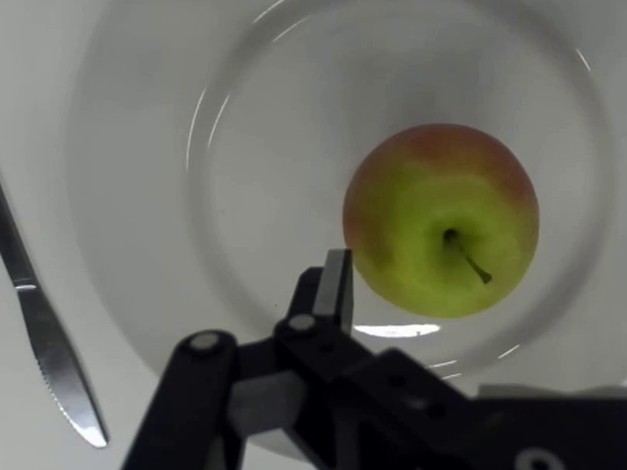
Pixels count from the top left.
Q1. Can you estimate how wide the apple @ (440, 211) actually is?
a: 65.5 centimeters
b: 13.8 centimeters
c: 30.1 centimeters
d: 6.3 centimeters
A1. d

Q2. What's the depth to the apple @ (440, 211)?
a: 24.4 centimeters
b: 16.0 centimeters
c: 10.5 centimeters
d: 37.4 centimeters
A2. b

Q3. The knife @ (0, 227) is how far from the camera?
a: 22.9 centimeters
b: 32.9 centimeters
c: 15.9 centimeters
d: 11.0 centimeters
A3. a

